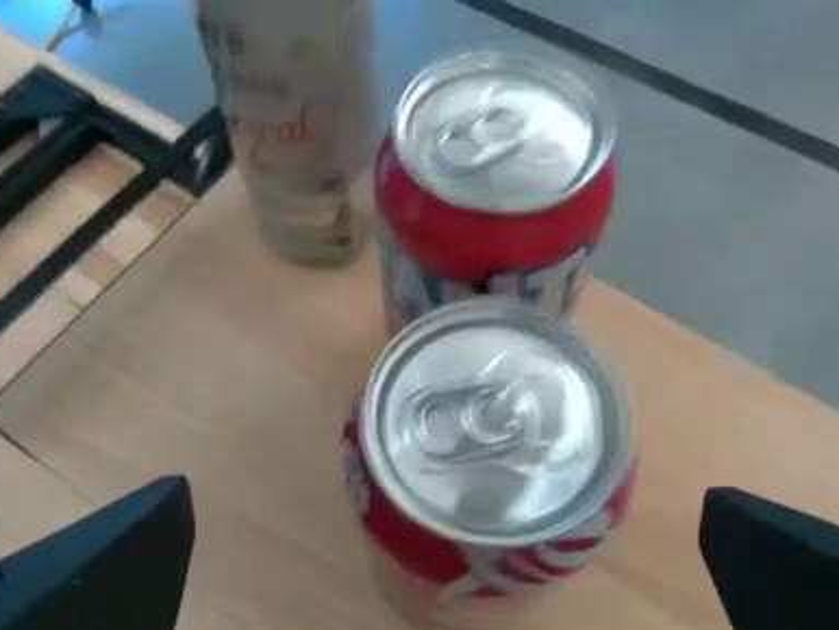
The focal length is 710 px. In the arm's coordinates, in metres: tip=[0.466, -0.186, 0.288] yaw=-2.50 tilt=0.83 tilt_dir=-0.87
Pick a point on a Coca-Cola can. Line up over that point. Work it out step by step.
Coca-Cola can: at (487, 437)
Going straight down, the gripper lands at: (467, 562)
Error right in the picture ≈ 0.005 m
Error up in the picture ≈ 0.025 m
Picture right, in the arm's axes = (cos(yaw), sin(yaw)) = (cos(-2.50), sin(-2.50)) = (-0.801, -0.598)
Picture up, in the arm's axes = (-sin(yaw), cos(yaw)) = (0.598, -0.801)
Move = error right × picture right + error up × picture up = 0.005 × (-0.801, -0.598) + 0.025 × (0.598, -0.801) = (0.011, -0.023) m
Target = tip + move = (0.466, -0.186) + (0.011, -0.023) = (0.477, -0.209) m
Length of the move = √(0.011² + (-0.023)²) = 0.025 m
Already lined up (within 0.02 m)? 0.025 ≥ 0.02, so no
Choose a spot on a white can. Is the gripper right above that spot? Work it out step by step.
White can: at (290, 46)
Going straight down, the gripper lands at: (467, 562)
Error right in the picture ≈ -0.046 m
Error up in the picture ≈ 0.152 m
Picture right, in the arm's axes = (cos(yaw), sin(yaw)) = (cos(-2.50), sin(-2.50)) = (-0.801, -0.598)
Picture up, in the arm's axes = (-sin(yaw), cos(yaw)) = (0.598, -0.801)
Move = error right × picture right + error up × picture up = -0.046 × (-0.801, -0.598) + 0.152 × (0.598, -0.801) = (0.128, -0.094) m
Target = tip + move = (0.466, -0.186) + (0.128, -0.094) = (0.594, -0.280) m
Length of the move = √(0.128² + (-0.094)²) = 0.159 m
Lined up (within 0.02 m)? 0.159 ≥ 0.02, so no
